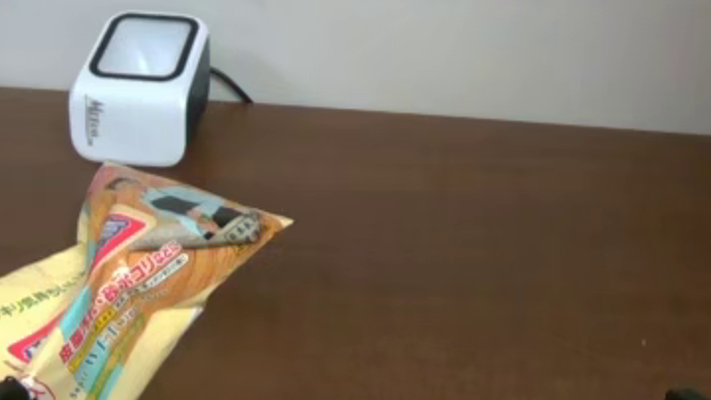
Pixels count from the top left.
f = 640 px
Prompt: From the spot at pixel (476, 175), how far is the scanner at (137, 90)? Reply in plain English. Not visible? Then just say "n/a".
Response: The 3D distance between the spot at pixel (476, 175) and the scanner at (137, 90) comes to 27.4 cm.

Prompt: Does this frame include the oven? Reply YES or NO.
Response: NO

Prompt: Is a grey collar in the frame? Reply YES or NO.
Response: NO

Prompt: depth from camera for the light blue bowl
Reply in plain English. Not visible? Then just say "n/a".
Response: n/a

